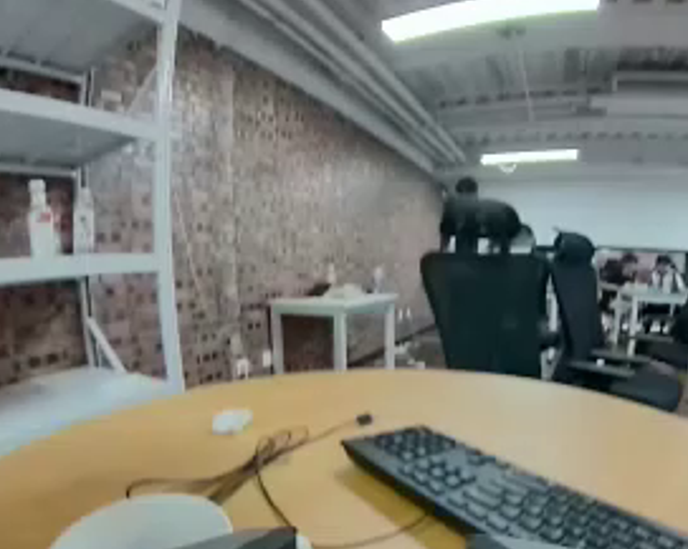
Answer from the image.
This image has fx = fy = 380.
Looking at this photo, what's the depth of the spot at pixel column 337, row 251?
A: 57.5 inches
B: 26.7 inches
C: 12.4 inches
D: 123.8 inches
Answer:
D
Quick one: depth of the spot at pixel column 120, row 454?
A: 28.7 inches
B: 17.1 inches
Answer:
B
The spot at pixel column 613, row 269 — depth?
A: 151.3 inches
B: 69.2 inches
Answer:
A
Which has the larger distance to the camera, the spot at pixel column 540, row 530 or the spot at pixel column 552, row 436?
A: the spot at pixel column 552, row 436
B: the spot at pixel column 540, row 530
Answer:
A
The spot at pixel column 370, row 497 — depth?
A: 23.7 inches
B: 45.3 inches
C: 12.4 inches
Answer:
C
